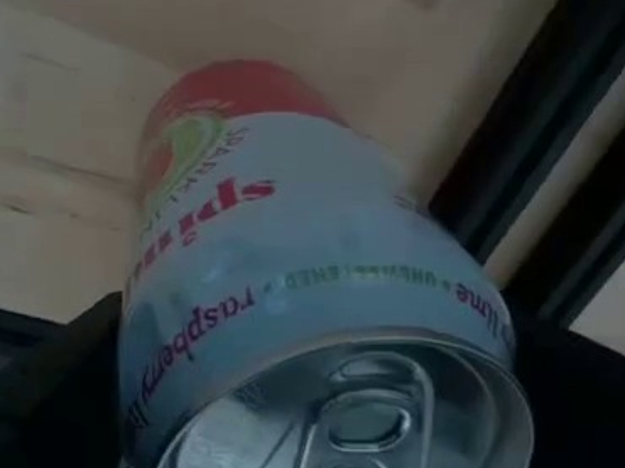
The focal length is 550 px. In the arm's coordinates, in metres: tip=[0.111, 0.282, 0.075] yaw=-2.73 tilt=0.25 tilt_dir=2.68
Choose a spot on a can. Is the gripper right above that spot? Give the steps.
Can: at (323, 402)
Spot straight below the gripper: (299, 312)
Offset right in the image: about -0.006 m (measured in the arm's xy plane; from this camera angle, the point appears right of the landing spot)
Offset up in the image: about 0.012 m (measured in the arm's xy plane; from this camera angle, the point appears below the landing spot)
Image right, in the arm's axes = (cos(yaw), sin(yaw)) = (cos(-2.73), sin(-2.73)) = (-0.916, -0.400)
Image up, in the arm's axes = (-sin(yaw), cos(yaw)) = (0.400, -0.916)
Move = offset right * image right + offset up * image up = -0.006 * (-0.916, -0.400) + 0.012 * (0.400, -0.916) = (0.010, -0.009) m
Goal = tip + move = (0.111, 0.282) + (0.010, -0.009) = (0.121, 0.273) m
Distance to move = sqrt(0.010^2 + (-0.009)^2) = 0.013 m
Lined up (within 0.02 m)? 0.013 < 0.02, so yes
